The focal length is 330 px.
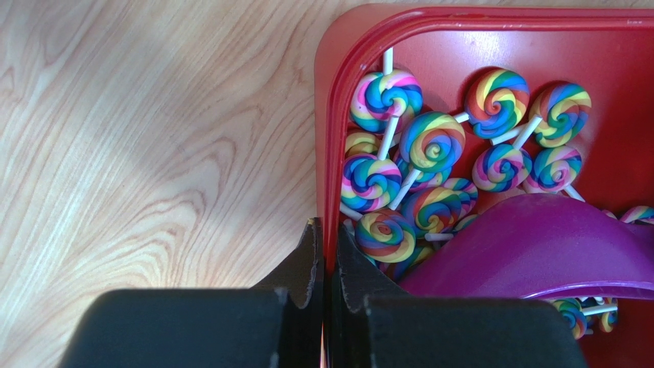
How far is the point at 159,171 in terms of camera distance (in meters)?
0.14

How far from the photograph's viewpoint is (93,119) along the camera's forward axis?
0.12m

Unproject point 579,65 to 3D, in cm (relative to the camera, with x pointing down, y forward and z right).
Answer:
(-4.9, 13.0, 9.8)

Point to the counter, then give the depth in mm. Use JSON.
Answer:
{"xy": [154, 153], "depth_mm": 134}

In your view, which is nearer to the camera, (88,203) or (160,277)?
(88,203)

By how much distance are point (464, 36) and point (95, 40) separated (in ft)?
0.42

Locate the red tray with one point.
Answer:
(327, 115)

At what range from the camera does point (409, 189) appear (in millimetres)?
140

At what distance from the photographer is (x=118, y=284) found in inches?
6.67

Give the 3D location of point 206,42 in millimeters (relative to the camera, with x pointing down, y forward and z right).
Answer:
(-50, 115, -44)

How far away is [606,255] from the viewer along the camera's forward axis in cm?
12.0

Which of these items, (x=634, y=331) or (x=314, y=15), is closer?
(x=314, y=15)

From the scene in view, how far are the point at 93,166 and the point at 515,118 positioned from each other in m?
0.17

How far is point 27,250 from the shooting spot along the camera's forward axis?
15.1cm

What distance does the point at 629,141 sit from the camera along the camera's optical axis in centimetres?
15.2

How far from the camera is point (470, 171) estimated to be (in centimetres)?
14.8

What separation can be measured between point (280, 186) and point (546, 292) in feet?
0.37

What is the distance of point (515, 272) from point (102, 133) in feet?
0.55

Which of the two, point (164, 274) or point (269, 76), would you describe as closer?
point (269, 76)
